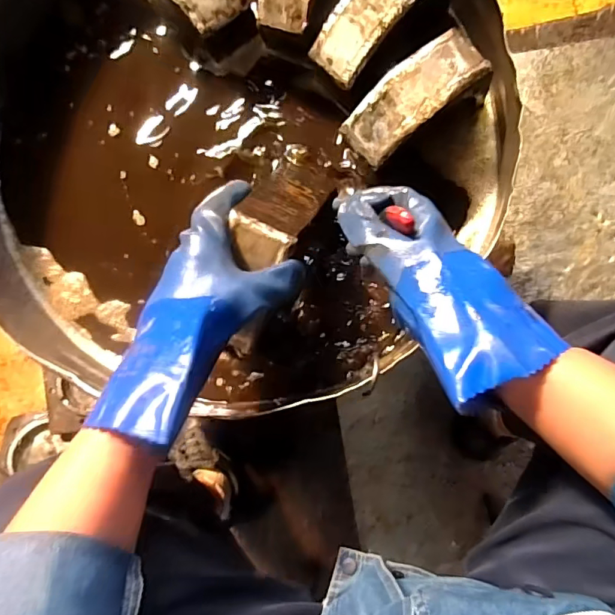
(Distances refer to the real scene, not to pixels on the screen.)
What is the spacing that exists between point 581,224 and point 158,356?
70.0 centimetres

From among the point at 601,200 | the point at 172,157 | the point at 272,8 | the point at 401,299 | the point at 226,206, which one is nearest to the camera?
the point at 401,299

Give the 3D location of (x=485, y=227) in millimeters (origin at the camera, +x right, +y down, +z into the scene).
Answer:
(199, -87, 502)

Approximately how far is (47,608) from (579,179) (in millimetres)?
857

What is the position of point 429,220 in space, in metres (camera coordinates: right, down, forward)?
(0.100, -0.069, 0.372)

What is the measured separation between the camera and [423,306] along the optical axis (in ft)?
1.098

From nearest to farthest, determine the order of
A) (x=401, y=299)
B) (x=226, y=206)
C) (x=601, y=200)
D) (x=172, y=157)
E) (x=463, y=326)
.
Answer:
1. (x=463, y=326)
2. (x=401, y=299)
3. (x=226, y=206)
4. (x=172, y=157)
5. (x=601, y=200)

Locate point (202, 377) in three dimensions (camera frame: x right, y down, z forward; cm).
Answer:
(-7.9, 5.6, 39.6)

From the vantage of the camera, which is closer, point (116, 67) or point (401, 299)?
point (401, 299)

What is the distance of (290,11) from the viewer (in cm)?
49.1

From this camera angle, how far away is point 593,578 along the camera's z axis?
1.065 ft

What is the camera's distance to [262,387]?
1.728ft

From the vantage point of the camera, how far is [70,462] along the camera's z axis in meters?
0.349

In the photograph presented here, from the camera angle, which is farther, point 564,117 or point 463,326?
point 564,117

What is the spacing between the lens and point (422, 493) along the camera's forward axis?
2.529 feet

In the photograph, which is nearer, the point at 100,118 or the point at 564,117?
the point at 100,118

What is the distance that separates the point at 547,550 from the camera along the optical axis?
0.364 meters

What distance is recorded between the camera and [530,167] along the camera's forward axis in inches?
30.17

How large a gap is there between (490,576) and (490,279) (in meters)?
0.278

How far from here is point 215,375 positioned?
0.529m

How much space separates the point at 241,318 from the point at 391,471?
49.4 cm

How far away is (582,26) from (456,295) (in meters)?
0.744

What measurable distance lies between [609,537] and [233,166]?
1.636ft
